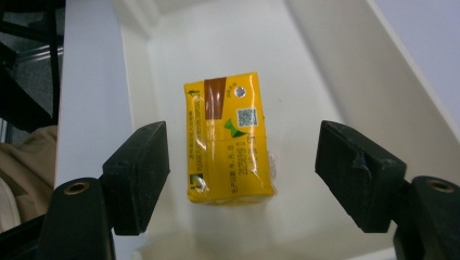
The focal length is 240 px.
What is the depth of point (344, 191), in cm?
8.4
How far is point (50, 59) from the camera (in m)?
1.16
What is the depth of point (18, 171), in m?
0.28
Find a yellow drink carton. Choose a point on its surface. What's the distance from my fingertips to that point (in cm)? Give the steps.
Where the fingertips would meet: pixel (248, 143), depth: about 11.2 cm
Yellow drink carton: pixel (229, 142), depth: about 11.2 cm
Ahead = object depth - fingertip depth = 11.2 - 11.2 = 0.0 cm
Right of the fingertips: about -0.9 cm
Down from the fingertips: about -0.1 cm
Distance = sqrt(ahead^2 + right^2 + down^2) = sqrt(0.0^2 + (-0.9)^2 + (-0.1)^2) = 0.9 cm
